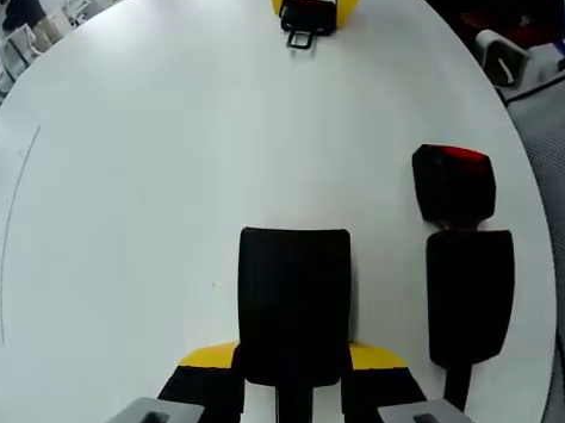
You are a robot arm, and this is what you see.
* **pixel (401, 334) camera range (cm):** 12.2
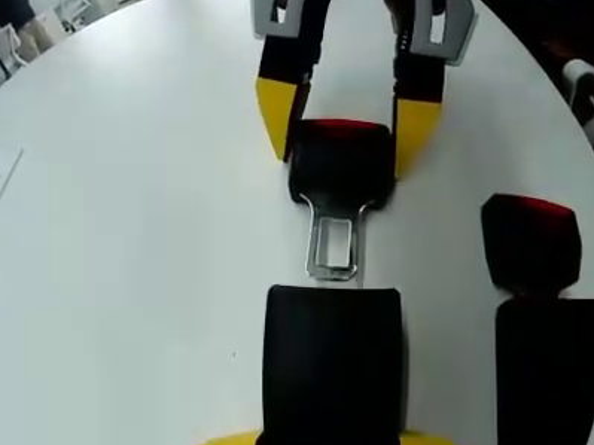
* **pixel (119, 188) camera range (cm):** 18.9
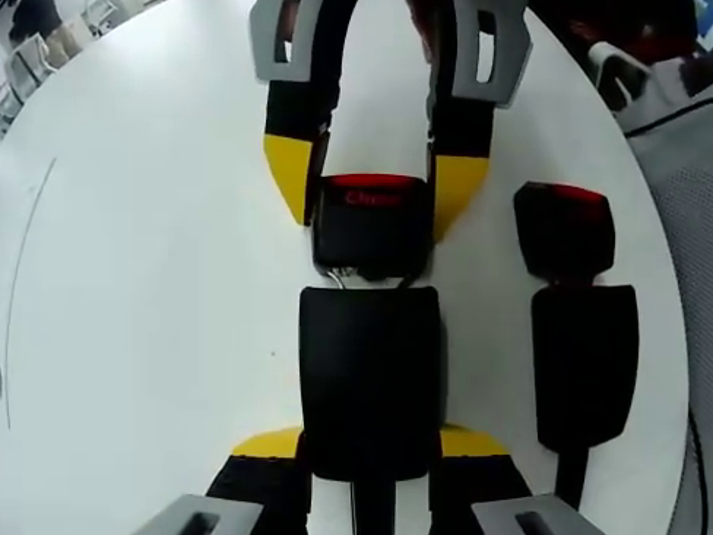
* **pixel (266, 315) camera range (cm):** 13.6
